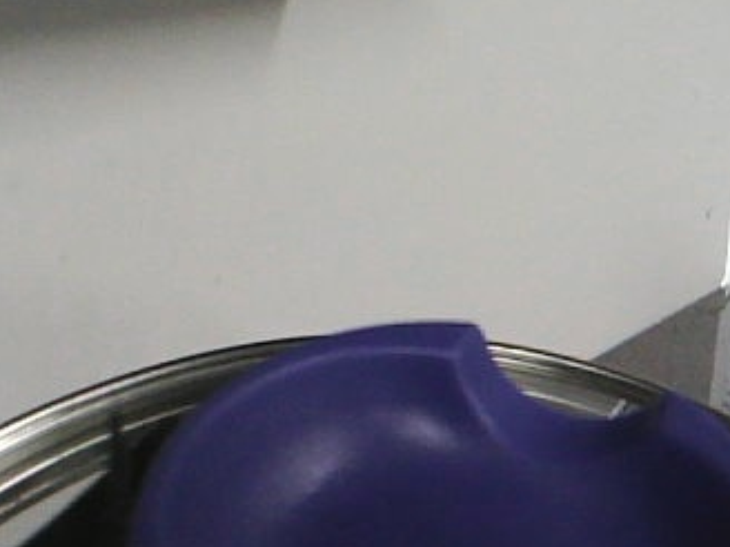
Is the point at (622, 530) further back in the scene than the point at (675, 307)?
no
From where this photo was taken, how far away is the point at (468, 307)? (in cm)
59.9 centimeters
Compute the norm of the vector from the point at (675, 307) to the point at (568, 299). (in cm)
13.8 centimeters
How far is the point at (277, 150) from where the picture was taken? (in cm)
47.5 centimeters
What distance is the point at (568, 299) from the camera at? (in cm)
66.5 centimeters
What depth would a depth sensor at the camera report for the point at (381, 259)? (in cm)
54.2 centimeters
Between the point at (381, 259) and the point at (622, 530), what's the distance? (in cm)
44.5 centimeters
